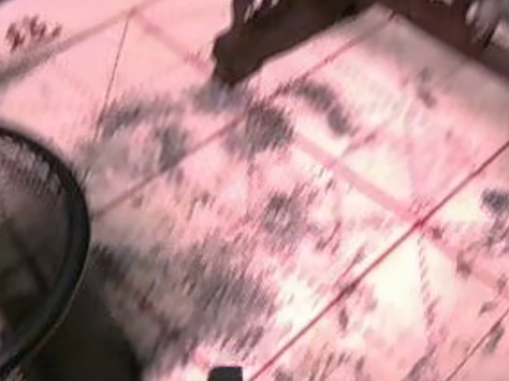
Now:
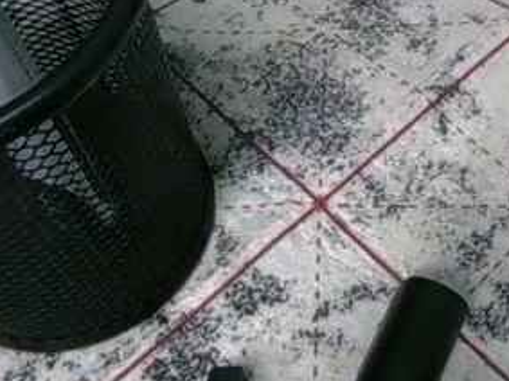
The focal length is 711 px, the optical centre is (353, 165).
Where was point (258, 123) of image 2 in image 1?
[183, 319]
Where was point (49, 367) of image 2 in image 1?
out of view
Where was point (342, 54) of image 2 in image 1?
[259, 254]
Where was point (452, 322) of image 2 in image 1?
out of view
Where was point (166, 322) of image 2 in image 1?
out of view
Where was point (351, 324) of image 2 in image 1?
out of view
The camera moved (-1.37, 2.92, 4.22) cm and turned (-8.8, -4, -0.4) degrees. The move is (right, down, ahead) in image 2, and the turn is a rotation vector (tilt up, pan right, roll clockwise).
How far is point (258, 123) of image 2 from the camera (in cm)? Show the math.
Same point in image 1: (183, 319)
Lens distortion: small
Corrected for the turn = (183, 319) rotated by (8.8, 4, 0.4) degrees = (237, 205)
Shift in y = 205 - 123 = 82 px
Pixels from centre = 205 - 165 = 40 px
Depth = (focal length · move down - pixels from centre · move ahead) / shift = (711 · 2.92 - 40 · 4.22) / 82 = (2076.12 - 168.8) / 82 = 1907.32 / 82 = 23.3 cm
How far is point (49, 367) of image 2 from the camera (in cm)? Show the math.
Same point in image 1: out of view, so can't triangulate
Depth by eye ≈ 18.6 cm
